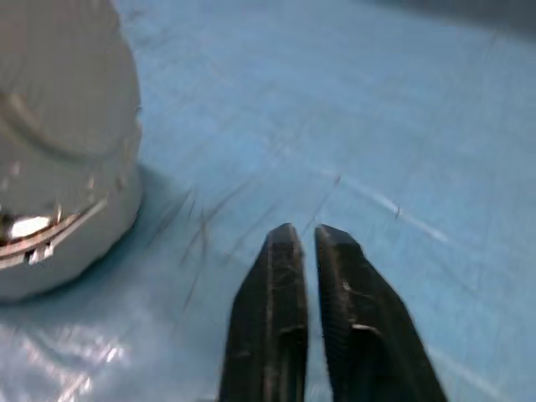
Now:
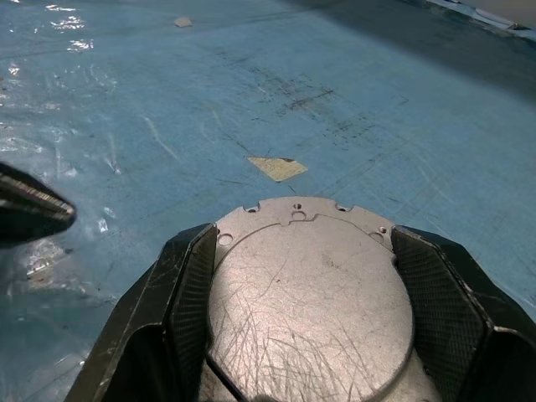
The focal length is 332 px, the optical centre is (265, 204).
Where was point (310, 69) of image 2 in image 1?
out of view
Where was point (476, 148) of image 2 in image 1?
[265, 38]
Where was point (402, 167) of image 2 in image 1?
[189, 67]
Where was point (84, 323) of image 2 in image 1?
out of view
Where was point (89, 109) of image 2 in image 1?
out of view
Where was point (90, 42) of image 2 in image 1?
out of view
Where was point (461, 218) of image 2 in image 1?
[229, 94]
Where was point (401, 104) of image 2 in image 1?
[206, 13]
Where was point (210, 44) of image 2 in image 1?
out of view
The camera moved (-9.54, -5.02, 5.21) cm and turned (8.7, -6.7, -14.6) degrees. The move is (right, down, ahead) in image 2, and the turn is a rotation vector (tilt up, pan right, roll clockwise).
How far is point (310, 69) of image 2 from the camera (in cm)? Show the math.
Same point in image 1: out of view, so can't triangulate
Depth ~ 31.1 cm
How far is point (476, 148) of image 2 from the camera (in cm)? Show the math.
Same point in image 1: (265, 38)
Lens distortion: small
With the camera's turn undone = (265, 38) rotated by (-8.7, 6.7, 14.6) degrees = (336, 105)
Disparity in x = 336 - 476 = -140 px
Pixels from centre = 336 - 265 = 71 px
Depth = (focal length * move right - pixels from centre * move ahead) / disparity = (332 * (-9.54) - 71 * 5.21) / (-140) = (-3167.28 - 369.91) / (-140) = -3537.19 / (-140) = 25.3 cm
